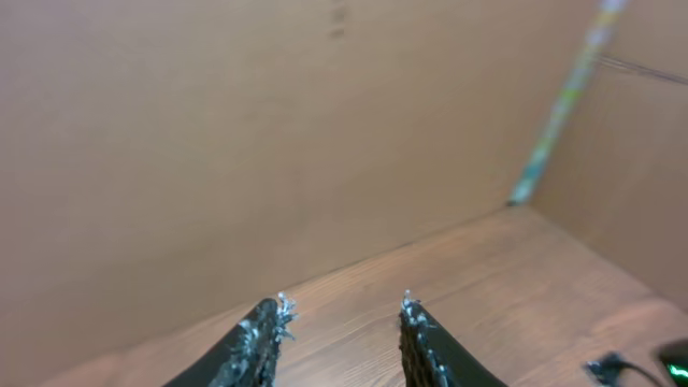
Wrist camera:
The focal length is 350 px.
Looking at this photo, is the surface at <647, 96> or the surface at <416, 19> farther from where the picture was taken?
The surface at <647, 96> is the more distant one.
Quick one: depth of the surface at <656, 225>? (in mm) No need to be exact.
It's 789 mm away.
between the surface at <96, 110> and the surface at <547, 26> which is further from camera
The surface at <547, 26>, by depth.
camera to the surface at <390, 99> longer than camera to the surface at <211, 41>?
Yes.
Estimate the true distance between the surface at <211, 41> and the surface at <416, 19>. (in mm) No need to be exact.
About 315 mm, straight-line.
